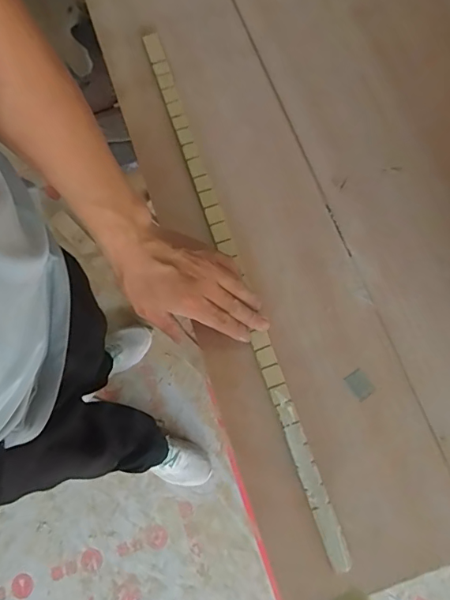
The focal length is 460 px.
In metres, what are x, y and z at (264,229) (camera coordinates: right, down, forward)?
(0.046, -0.084, 0.551)

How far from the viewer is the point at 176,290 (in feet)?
1.459

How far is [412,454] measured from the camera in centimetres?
47.4

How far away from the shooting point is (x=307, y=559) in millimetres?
446

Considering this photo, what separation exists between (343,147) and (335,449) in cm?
36.7

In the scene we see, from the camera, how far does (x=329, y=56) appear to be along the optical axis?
62.8 cm

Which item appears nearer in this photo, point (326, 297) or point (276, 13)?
point (326, 297)

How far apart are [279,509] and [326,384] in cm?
13.5

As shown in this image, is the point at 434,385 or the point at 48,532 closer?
the point at 434,385

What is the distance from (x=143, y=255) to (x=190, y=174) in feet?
0.585

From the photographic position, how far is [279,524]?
1.497 feet

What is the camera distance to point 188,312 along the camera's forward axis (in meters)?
0.458

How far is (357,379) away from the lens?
0.500 metres

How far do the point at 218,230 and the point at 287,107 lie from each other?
0.644 feet

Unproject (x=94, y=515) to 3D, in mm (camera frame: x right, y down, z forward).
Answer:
(-327, 540, 1162)

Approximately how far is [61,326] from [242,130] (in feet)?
1.072

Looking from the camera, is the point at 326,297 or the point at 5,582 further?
the point at 5,582

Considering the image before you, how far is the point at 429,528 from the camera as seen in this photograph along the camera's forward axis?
0.453m

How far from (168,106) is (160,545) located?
3.313ft

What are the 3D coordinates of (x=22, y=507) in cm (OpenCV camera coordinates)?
(-50.8, 52.0, 116.6)

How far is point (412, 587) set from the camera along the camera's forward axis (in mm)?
1097

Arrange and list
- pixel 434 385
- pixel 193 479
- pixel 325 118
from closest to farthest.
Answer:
pixel 434 385 → pixel 325 118 → pixel 193 479

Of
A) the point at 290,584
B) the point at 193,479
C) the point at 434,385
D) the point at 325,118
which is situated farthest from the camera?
the point at 193,479
